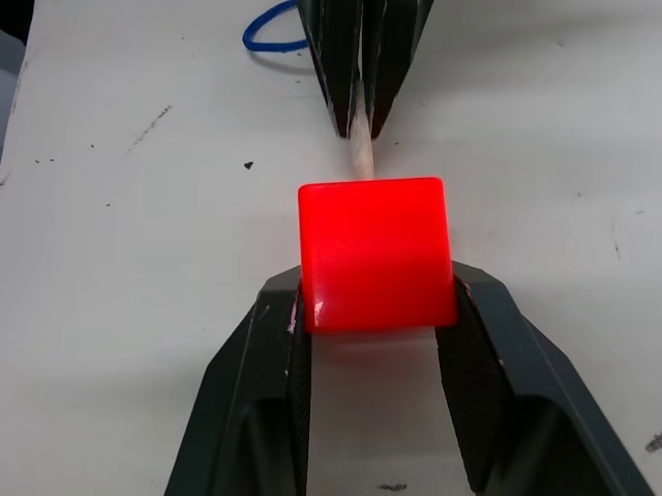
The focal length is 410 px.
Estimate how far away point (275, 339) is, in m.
0.066
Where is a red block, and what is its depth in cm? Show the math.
Position in the image: (375, 247)
Edge pixels: (372, 181), (380, 329)
Apparent size = sqrt((380 - 372)^2 + (329 - 181)^2) = 148 px
Actual size: about 2.8 cm
Distance = focal length * actual size / apparent size = 410 * 2.8 / 148 = 7.8 cm
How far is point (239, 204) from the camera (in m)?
0.109
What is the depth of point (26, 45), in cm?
12.9
